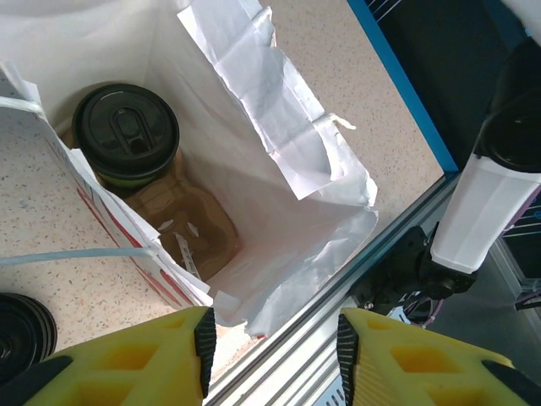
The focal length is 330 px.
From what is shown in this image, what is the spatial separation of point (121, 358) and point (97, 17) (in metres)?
0.230

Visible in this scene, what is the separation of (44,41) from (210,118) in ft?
0.410

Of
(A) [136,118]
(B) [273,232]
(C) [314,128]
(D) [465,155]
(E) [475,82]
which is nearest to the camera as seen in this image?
(C) [314,128]

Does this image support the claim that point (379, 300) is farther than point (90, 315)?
Yes

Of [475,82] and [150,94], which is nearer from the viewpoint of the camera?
[150,94]

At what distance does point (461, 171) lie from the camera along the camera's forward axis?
2.307 ft

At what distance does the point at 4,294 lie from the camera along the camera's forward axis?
27.1 centimetres

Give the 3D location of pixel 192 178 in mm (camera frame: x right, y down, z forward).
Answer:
(-94, -28, 397)

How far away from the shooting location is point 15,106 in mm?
126

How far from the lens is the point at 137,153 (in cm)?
27.9

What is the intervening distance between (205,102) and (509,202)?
0.279 metres

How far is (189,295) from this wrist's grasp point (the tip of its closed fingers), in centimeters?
8.8

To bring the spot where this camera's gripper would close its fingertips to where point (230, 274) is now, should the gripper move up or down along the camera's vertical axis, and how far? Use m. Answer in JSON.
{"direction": "down", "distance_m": 0.038}

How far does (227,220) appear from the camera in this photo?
39.7 cm

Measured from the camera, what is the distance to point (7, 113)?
350 mm

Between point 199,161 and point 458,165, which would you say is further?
point 458,165

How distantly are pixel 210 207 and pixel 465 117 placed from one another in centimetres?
55.6

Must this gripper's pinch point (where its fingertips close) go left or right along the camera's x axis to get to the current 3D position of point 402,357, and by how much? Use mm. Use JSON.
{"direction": "right", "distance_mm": 27}

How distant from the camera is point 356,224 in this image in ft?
0.675

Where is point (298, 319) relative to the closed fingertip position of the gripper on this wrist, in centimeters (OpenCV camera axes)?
(3.8, 12.7, 36.0)

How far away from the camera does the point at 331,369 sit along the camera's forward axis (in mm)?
458

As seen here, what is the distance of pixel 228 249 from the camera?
0.410m

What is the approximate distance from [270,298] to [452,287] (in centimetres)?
34.3

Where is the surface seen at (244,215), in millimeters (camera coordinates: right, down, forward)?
(-28, 14, 359)

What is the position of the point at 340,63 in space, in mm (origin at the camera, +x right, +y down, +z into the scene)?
(128, -254, 601)

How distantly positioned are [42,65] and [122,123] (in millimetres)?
67

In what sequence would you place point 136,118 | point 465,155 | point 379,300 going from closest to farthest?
point 136,118, point 379,300, point 465,155
